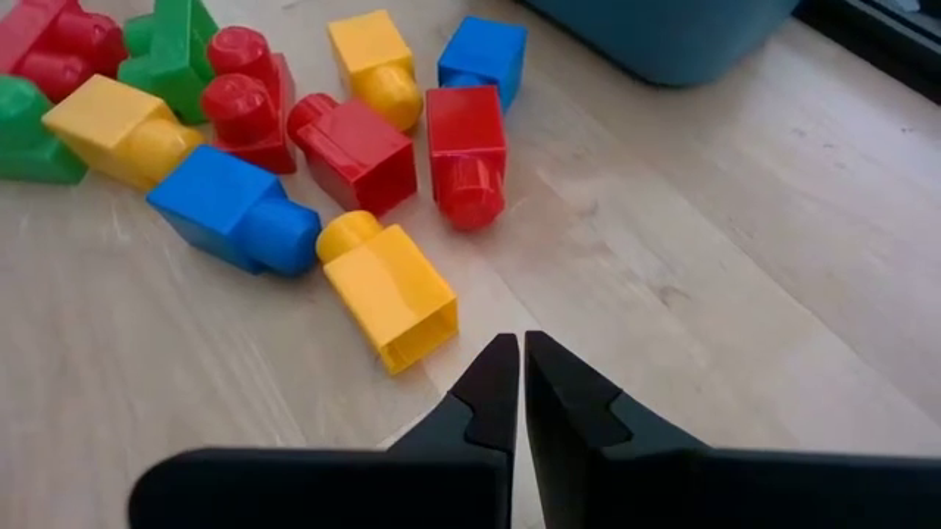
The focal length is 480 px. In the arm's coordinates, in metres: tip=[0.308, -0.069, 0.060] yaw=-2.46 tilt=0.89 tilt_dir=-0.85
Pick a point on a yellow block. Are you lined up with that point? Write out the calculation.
Yellow block: at (115, 124)
Spot straight below the gripper: (512, 418)
Offset right in the picture ≈ -0.161 m
Offset up in the picture ≈ 0.110 m
Picture right, in the arm's axes = (cos(yaw), sin(yaw)) = (cos(-2.46), sin(-2.46)) = (-0.777, -0.630)
Picture up, in the arm's axes = (-sin(yaw), cos(yaw)) = (0.630, -0.777)
Move = offset right * picture right + offset up * picture up = -0.161 * (-0.777, -0.630) + 0.110 * (0.630, -0.777) = (0.194, 0.016) m
New position = tip + move = (0.308, -0.069) + (0.194, 0.016) = (0.502, -0.053) m
Distance to move = sqrt(0.194^2 + 0.016^2) = 0.195 m
Lined up (within 0.02 m)? 0.195 >= 0.02, so no
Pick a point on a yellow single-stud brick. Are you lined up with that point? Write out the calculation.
Yellow single-stud brick: at (374, 53)
Spot straight below the gripper: (512, 418)
Offset right in the picture ≈ -0.059 m
Offset up in the picture ≈ 0.156 m
Picture right, in the arm's axes = (cos(yaw), sin(yaw)) = (cos(-2.46), sin(-2.46)) = (-0.777, -0.630)
Picture up, in the arm's axes = (-sin(yaw), cos(yaw)) = (0.630, -0.777)
Move = offset right * picture right + offset up * picture up = -0.059 * (-0.777, -0.630) + 0.156 * (0.630, -0.777) = (0.144, -0.084) m
New position = tip + move = (0.308, -0.069) + (0.144, -0.084) = (0.452, -0.153) m
Distance to move = sqrt(0.144^2 + (-0.084)^2) = 0.167 m
Lined up (within 0.02 m)? 0.167 >= 0.02, so no
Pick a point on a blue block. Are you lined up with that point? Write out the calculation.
Blue block: at (221, 199)
Spot straight below the gripper: (512, 418)
Offset right in the picture ≈ -0.107 m
Offset up in the picture ≈ 0.071 m
Picture right, in the arm's axes = (cos(yaw), sin(yaw)) = (cos(-2.46), sin(-2.46)) = (-0.777, -0.630)
Picture up, in the arm's axes = (-sin(yaw), cos(yaw)) = (0.630, -0.777)
Move = offset right * picture right + offset up * picture up = -0.107 * (-0.777, -0.630) + 0.071 * (0.630, -0.777) = (0.128, 0.012) m
New position = tip + move = (0.308, -0.069) + (0.128, 0.012) = (0.436, -0.057) m
Distance to move = sqrt(0.128^2 + 0.012^2) = 0.129 m
Lined up (within 0.02 m)? 0.129 >= 0.02, so no
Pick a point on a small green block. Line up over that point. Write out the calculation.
Small green block: at (37, 159)
Spot straight below the gripper: (512, 418)
Offset right in the picture ≈ -0.202 m
Offset up in the picture ≈ 0.103 m
Picture right, in the arm's axes = (cos(yaw), sin(yaw)) = (cos(-2.46), sin(-2.46)) = (-0.777, -0.630)
Picture up, in the arm's axes = (-sin(yaw), cos(yaw)) = (0.630, -0.777)
Move = offset right * picture right + offset up * picture up = -0.202 * (-0.777, -0.630) + 0.103 * (0.630, -0.777) = (0.222, 0.047) m
New position = tip + move = (0.308, -0.069) + (0.222, 0.047) = (0.530, -0.022) m
Distance to move = sqrt(0.222^2 + 0.047^2) = 0.227 m
Lined up before moving (within 0.02 m)? 0.227 >= 0.02, so no
